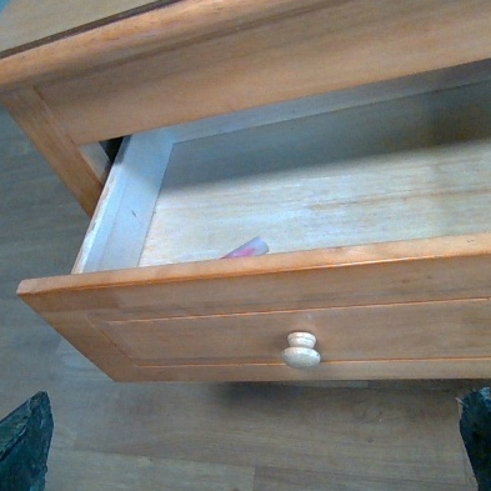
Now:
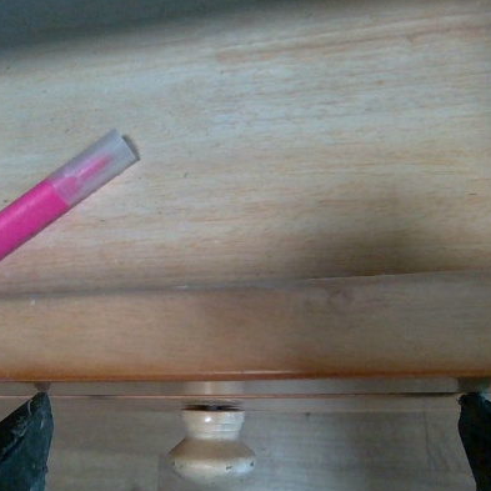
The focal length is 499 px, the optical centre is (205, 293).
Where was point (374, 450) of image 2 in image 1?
[422, 469]
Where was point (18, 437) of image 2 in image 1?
on the gripper
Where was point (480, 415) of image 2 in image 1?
on the gripper
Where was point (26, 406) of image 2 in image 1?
on the gripper
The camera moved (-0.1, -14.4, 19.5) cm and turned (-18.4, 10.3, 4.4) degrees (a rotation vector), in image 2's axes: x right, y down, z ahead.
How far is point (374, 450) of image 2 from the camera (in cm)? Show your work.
In image 1: (422, 469)
Lens distortion: small
With the camera's turn undone = (422, 469) rotated by (18.4, -10.3, -4.4) degrees = (319, 285)
Disparity in y = 285 - 450 = -165 px
Pixels from centre = 285 - 293 = -8 px
Depth = (focal length * move down - pixels from centre * move ahead) / disparity = (499 * (-14.4) - (-8) * 19.5) / (-165) = (-7185.6 - (-156)) / (-165) = -7029.6 / (-165) = 42.6 cm
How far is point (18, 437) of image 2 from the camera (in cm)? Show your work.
In image 1: it moves with the camera, so can't triangulate
Estimated depth ≈ 8.4 cm
